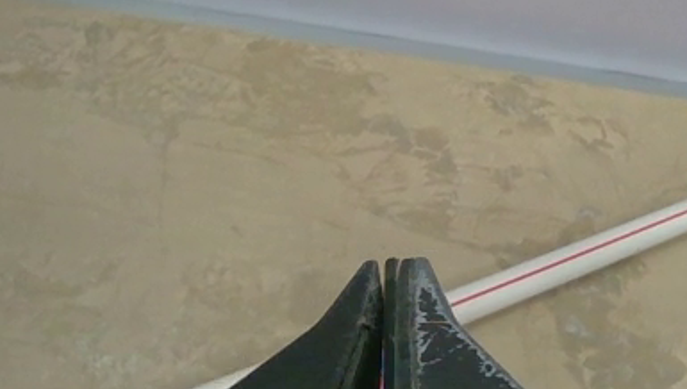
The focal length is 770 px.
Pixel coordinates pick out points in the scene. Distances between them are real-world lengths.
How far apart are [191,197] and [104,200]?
0.058 metres

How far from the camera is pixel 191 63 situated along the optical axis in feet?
2.054

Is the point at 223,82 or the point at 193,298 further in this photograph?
the point at 223,82

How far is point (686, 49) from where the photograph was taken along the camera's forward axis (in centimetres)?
67.1

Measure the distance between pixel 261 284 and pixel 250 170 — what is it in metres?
0.092

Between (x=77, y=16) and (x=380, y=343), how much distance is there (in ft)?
1.946

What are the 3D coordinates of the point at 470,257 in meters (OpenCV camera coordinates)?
(0.096, 0.047, 0.572)

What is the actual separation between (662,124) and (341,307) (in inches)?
24.83

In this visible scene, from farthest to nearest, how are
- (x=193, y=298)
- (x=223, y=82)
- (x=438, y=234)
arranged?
(x=223, y=82), (x=438, y=234), (x=193, y=298)

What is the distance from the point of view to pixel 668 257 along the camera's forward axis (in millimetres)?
594

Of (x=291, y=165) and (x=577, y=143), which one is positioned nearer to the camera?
(x=291, y=165)

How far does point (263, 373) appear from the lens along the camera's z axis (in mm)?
91

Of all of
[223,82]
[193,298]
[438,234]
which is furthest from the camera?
[223,82]

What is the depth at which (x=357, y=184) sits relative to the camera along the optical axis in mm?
590

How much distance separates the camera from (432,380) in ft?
0.287

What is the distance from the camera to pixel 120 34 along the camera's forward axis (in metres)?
0.630

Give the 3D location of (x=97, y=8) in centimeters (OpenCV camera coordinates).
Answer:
(-19.7, -15.2, 64.0)

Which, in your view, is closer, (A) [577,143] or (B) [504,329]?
(B) [504,329]

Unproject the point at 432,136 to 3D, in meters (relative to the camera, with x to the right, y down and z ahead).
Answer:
(0.074, -0.048, 0.623)

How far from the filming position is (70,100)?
0.591 m

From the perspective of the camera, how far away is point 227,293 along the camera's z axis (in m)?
0.532

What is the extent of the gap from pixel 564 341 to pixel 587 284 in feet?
0.172

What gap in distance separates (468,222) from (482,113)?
110mm
